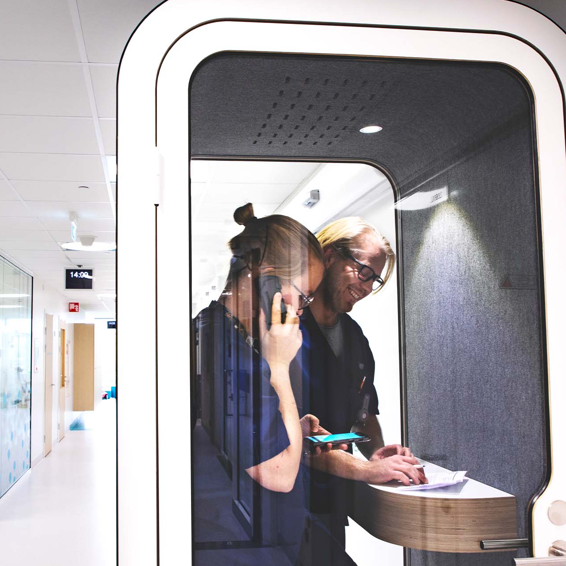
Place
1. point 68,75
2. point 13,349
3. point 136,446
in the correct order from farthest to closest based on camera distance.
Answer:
1. point 13,349
2. point 68,75
3. point 136,446

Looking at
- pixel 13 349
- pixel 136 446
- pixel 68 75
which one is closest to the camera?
pixel 136 446

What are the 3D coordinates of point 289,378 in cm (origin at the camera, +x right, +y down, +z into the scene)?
(1, 20, 125)

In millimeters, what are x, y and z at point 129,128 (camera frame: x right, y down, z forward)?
(-301, -304, 1188)

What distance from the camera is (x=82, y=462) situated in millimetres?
9209

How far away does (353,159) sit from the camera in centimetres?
131

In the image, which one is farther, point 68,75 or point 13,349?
point 13,349

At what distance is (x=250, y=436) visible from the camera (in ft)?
4.05

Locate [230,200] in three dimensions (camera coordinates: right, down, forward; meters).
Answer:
(-0.11, -0.17, 1.25)

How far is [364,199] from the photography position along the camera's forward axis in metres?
1.31

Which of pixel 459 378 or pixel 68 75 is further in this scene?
pixel 68 75

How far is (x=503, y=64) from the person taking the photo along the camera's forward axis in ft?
4.36

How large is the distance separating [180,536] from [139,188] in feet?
2.23

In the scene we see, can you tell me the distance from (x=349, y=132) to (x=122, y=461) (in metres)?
0.82

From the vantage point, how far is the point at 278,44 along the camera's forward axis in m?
1.25

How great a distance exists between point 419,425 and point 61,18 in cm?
184

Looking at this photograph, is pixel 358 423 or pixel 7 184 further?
pixel 7 184

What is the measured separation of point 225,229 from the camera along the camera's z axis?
1236 mm

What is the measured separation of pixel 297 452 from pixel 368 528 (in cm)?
22

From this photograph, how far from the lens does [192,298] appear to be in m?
1.19

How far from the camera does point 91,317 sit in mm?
18449

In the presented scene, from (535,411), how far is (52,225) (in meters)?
5.03

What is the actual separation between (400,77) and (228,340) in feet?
2.20
